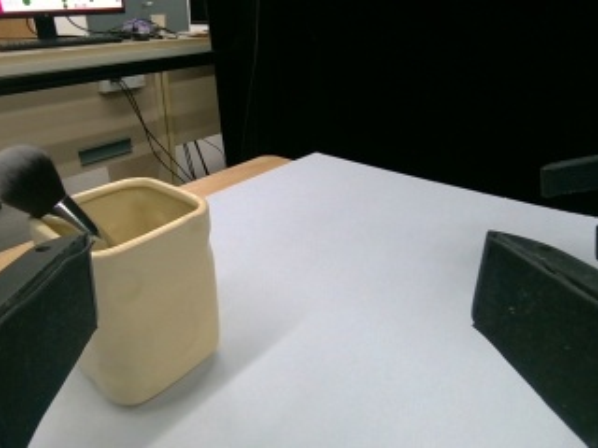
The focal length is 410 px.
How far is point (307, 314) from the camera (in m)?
0.31
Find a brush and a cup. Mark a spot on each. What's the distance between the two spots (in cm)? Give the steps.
Brush: at (36, 187), depth ≈ 21.2 cm
Cup: at (141, 288), depth ≈ 20.2 cm
Difference across the image ≈ 7.7 cm
Depth difference = 21.2 − 20.2 = 1.0 cm
Total distance = √(difference across the image² + depth difference²) = √(7.7² + 1.0²) = 7.8 cm
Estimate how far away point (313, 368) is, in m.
0.26
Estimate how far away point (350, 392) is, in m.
0.24
